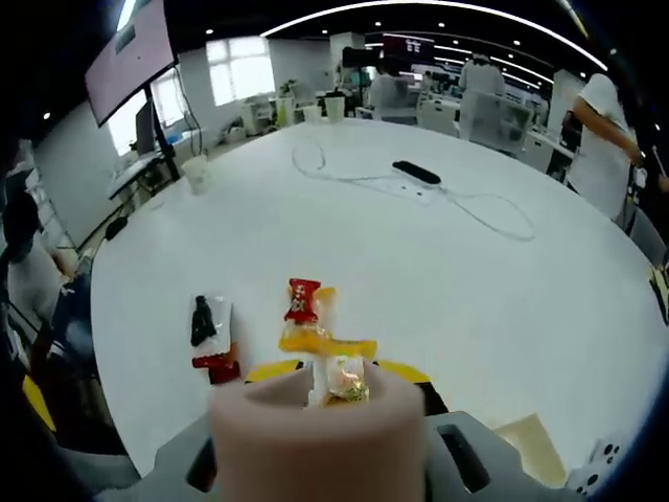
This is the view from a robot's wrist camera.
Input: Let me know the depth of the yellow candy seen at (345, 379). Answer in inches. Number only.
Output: 5.5
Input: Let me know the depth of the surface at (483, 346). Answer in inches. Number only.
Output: 7.0
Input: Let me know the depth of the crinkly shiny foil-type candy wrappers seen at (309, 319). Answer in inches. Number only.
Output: 7.6
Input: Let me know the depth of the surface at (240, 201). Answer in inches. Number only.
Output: 15.9
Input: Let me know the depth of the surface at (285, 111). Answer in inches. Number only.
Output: 123.6
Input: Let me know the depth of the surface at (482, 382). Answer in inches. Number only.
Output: 6.0
